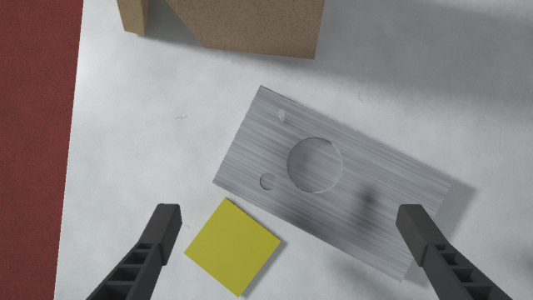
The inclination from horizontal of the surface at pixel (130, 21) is 90°.
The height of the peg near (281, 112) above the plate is 2.4 cm.
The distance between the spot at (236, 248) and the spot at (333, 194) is 7.4 cm.
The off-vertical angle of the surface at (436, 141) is 90°.
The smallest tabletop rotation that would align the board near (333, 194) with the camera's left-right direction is 27°.
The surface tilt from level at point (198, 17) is 90°.
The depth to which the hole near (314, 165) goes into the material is 0.9 cm.
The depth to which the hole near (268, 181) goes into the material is 0.6 cm.
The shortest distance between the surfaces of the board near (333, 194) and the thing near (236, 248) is 0.6 cm.
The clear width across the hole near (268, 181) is 1.1 cm.
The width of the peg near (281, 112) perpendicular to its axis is 0.4 cm.
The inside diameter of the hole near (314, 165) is 3.5 cm.
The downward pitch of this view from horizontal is 84°.
